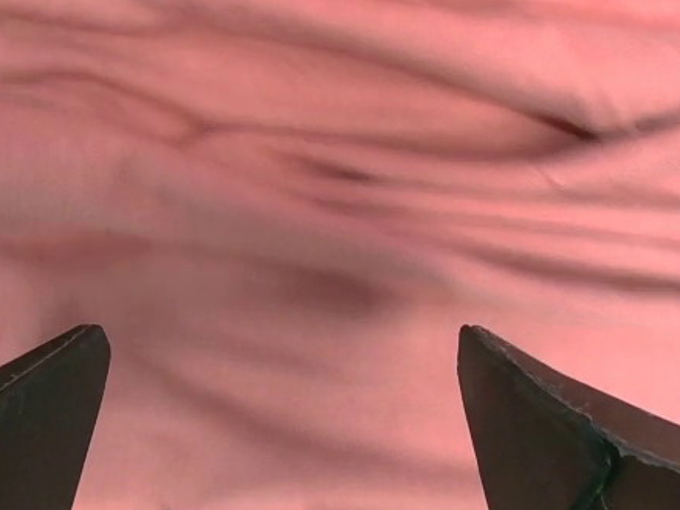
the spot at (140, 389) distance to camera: 0.177 m
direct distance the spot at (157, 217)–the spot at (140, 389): 0.053 m
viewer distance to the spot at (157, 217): 0.164 m
